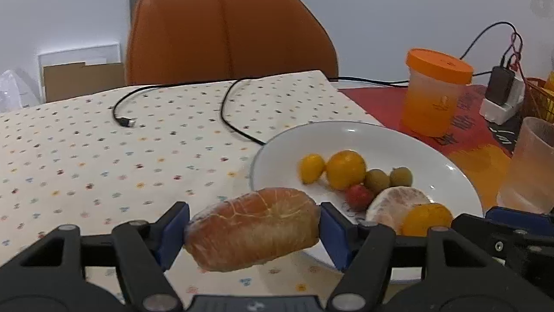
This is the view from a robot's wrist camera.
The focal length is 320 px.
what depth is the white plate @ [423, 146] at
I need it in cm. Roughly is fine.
It's roughly 31 centimetres from the lens.
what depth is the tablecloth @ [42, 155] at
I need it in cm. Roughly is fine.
It's roughly 31 centimetres from the lens.
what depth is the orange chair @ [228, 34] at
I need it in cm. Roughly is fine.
It's roughly 66 centimetres from the lens.
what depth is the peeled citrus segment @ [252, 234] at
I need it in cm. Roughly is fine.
It's roughly 13 centimetres from the lens.
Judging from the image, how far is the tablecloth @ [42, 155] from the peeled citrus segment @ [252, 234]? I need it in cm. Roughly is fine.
Close to 31 centimetres.
